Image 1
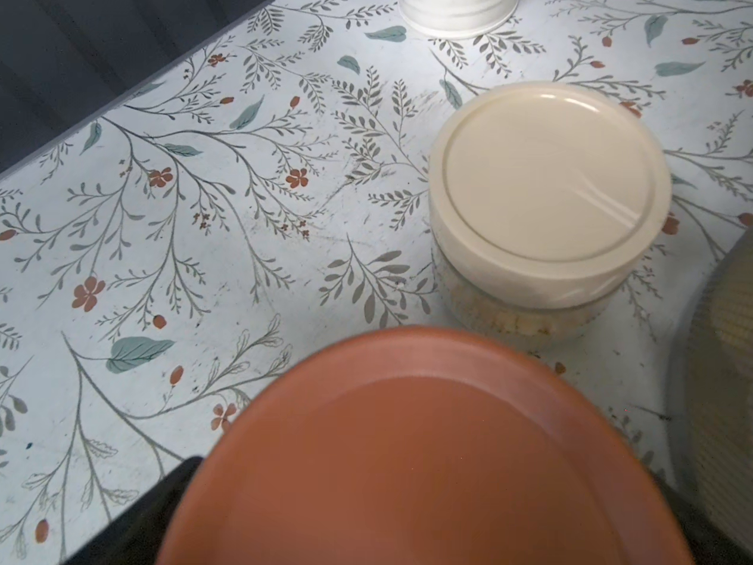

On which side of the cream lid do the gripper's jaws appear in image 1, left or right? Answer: left
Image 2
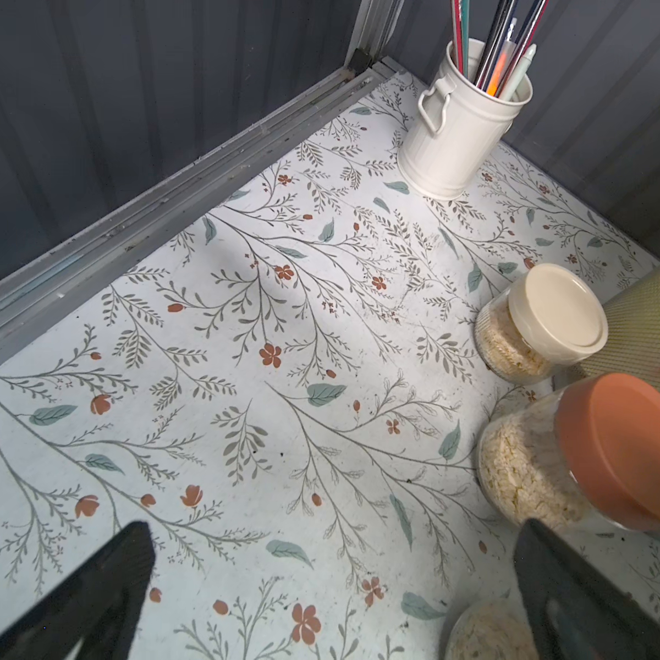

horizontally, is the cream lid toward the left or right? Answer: right
